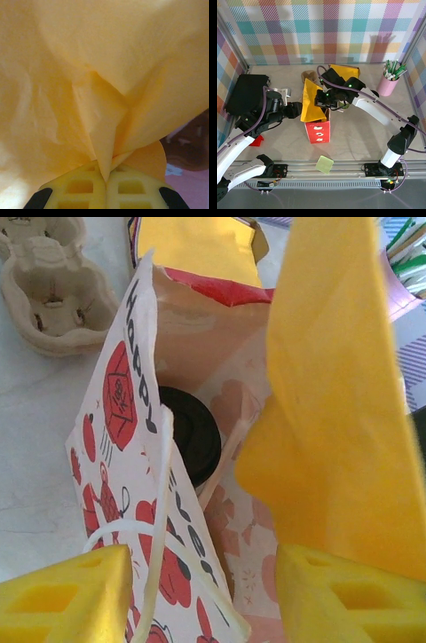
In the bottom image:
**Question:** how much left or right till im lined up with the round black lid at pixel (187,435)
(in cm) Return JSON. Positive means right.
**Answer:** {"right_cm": -1.0}

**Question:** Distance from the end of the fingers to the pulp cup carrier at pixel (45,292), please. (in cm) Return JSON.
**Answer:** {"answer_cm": 36.6}

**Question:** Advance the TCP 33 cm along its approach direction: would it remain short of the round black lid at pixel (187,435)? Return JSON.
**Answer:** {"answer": false}

